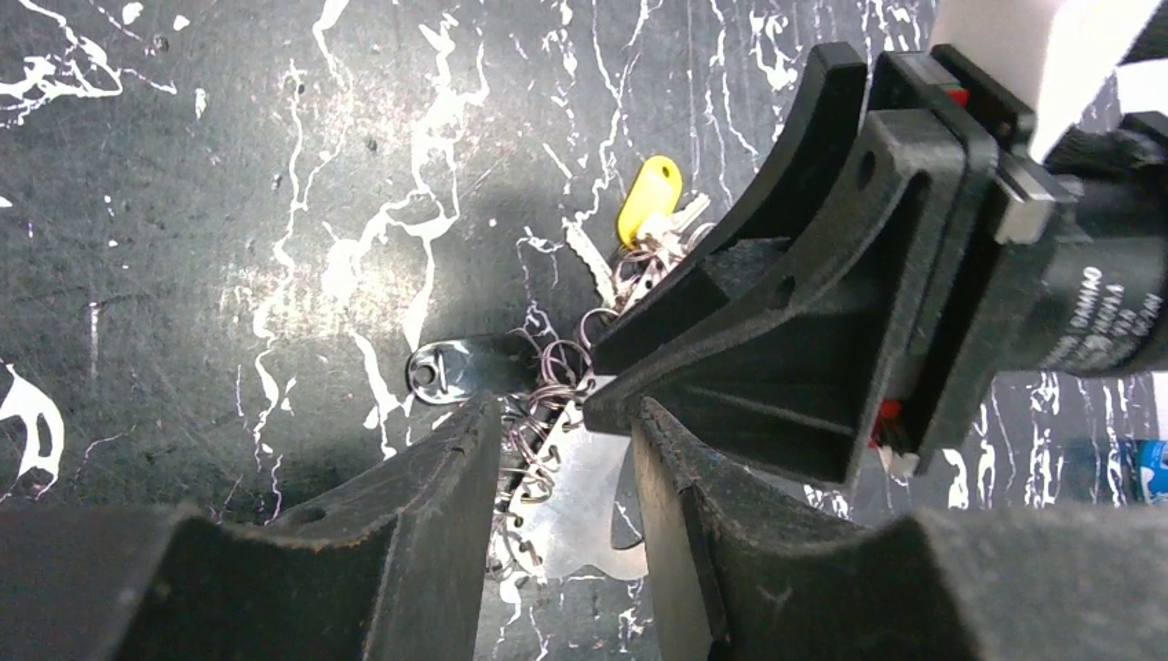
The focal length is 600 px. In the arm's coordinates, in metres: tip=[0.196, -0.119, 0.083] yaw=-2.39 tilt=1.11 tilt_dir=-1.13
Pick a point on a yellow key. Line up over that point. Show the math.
Yellow key: pixel (654, 193)
Spot straight below the gripper: (459, 410)
Gap right in the image ≈ 0.087 m
Gap up in the image ≈ 0.097 m
Image right, in the arm's axes = (cos(yaw), sin(yaw)) = (cos(-2.39), sin(-2.39)) = (-0.731, -0.683)
Image up, in the arm's axes = (-sin(yaw), cos(yaw)) = (0.683, -0.731)
Move = gap right × image right + gap up × image up = 0.087 × (-0.731, -0.683) + 0.097 × (0.683, -0.731) = (0.003, -0.130) m
Goal = tip + move = (0.196, -0.119) + (0.003, -0.130) = (0.199, -0.249) m
Distance to move = √(0.003² + (-0.130)²) = 0.130 m
Already lined up (within 0.02 m)? 0.130 ≥ 0.02, so no
